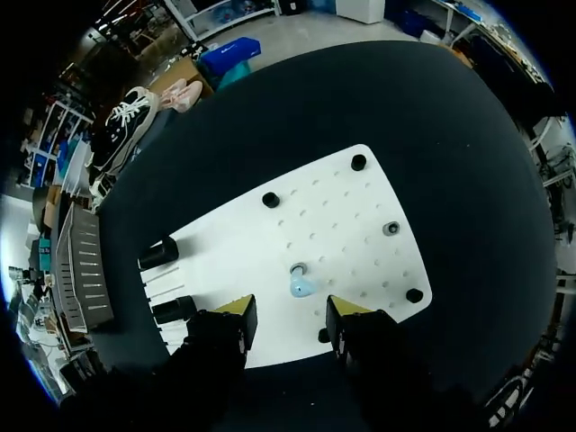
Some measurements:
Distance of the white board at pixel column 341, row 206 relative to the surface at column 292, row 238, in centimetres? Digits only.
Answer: 4.7
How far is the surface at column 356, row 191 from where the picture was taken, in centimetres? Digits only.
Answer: 14.9
